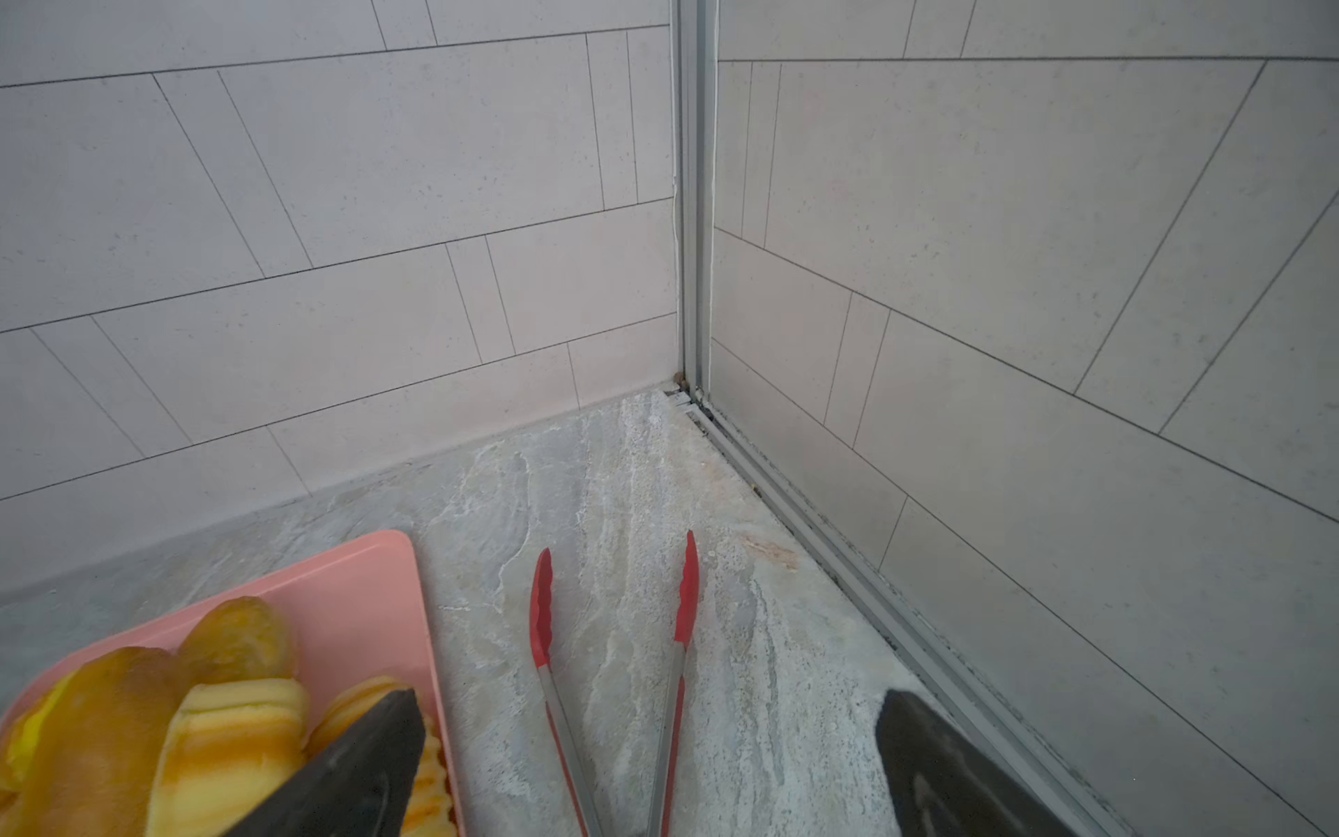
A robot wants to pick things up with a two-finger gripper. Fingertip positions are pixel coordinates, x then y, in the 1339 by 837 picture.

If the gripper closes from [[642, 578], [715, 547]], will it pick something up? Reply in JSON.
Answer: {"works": false, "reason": "off_balance"}

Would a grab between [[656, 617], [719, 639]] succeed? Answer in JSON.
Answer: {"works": true}

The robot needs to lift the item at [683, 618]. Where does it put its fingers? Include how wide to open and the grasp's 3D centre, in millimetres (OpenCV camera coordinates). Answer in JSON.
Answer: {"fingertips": [[662, 634], [708, 641]], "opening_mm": 32, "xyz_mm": [29, 124, 334]}

